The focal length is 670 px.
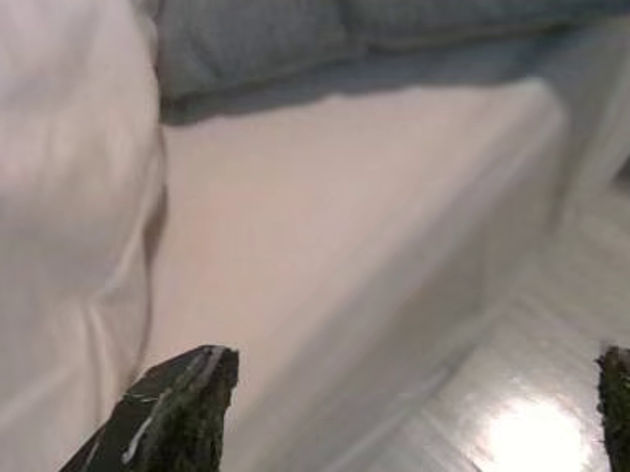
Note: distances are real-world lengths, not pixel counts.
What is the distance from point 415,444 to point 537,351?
16.4 cm

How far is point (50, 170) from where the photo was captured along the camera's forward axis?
0.803ft

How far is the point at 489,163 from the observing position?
1.035ft

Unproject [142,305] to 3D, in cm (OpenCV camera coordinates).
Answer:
(-7.2, 2.9, 28.2)

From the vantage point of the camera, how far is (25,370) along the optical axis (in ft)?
0.73

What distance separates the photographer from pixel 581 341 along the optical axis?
0.70 metres

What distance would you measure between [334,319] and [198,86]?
0.430 feet

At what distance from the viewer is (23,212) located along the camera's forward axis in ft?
0.76

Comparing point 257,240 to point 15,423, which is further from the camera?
point 257,240

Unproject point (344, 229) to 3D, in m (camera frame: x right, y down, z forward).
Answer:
(0.013, -0.003, 0.303)

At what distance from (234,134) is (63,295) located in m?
0.12

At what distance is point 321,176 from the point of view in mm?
310

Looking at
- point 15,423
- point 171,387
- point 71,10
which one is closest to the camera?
point 171,387

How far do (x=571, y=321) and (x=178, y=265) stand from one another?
538mm

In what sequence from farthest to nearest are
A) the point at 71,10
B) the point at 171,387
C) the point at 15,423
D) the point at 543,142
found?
1. the point at 543,142
2. the point at 71,10
3. the point at 15,423
4. the point at 171,387

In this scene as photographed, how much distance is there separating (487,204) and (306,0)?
0.14 m

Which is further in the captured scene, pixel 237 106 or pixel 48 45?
pixel 237 106

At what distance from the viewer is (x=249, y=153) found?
321 millimetres

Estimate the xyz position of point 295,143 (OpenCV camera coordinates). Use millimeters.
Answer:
(-9, -43, 318)

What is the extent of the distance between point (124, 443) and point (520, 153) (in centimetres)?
28.7

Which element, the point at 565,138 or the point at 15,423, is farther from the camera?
the point at 565,138

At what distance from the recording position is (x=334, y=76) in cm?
32.7

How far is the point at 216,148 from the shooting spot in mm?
326
